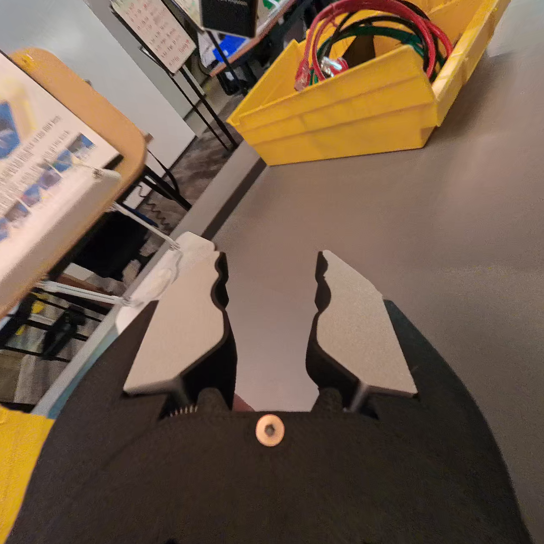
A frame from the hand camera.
What distance separates the spot at pixel 223,138 from the camera (m)? Round it. Answer: 3.46 m
Find the distance between the spot at pixel 282,108 and the camera. [m] Round it. Answer: 0.29 m
What depth would a depth sensor at the camera report for the spot at pixel 125,130 (m)? Round it. Answer: 0.29 m
How far does the camera sit from the spot at pixel 490,131 (m)? Round it. Answer: 0.22 m
Camera distance of the spot at pixel 369,366 (m)? Round it. Answer: 0.07 m
Next: depth of the spot at pixel 277,19 minus depth of the spot at pixel 277,144. [m] Round it. Answer: 1.29 m
